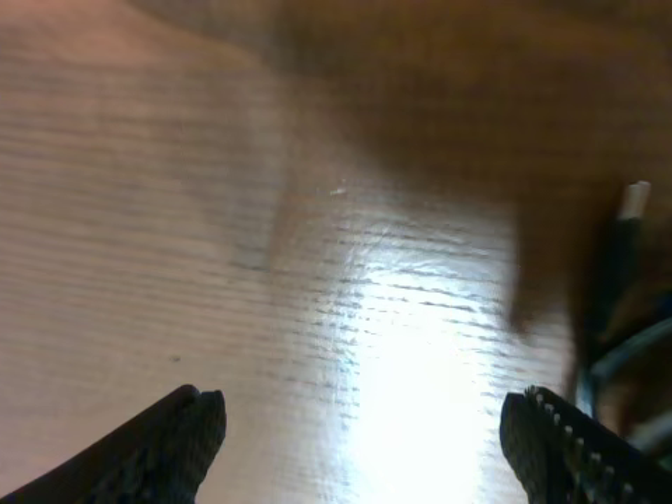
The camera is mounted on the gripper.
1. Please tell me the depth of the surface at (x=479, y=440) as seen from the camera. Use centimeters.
around 12.0 centimeters
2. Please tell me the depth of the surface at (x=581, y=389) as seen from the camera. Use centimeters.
around 10.8 centimeters
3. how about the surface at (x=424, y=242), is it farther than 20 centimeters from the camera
no
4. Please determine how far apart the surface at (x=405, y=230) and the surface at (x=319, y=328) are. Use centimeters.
around 3.5 centimeters
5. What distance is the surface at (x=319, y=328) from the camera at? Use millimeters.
around 117 millimeters
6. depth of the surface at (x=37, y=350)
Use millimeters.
around 142 millimeters
